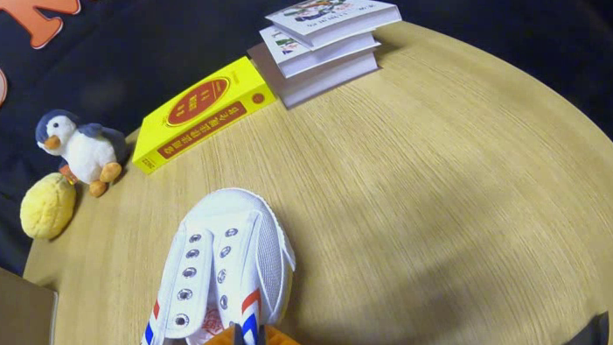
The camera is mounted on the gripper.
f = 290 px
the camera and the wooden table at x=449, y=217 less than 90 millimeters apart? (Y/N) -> N.
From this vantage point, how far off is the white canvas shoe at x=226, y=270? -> I'd say 151 millimeters.
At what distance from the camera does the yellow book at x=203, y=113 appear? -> The yellow book at x=203, y=113 sits about 431 millimeters away.
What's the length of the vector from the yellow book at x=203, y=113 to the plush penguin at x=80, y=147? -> Looks like 280 millimeters.
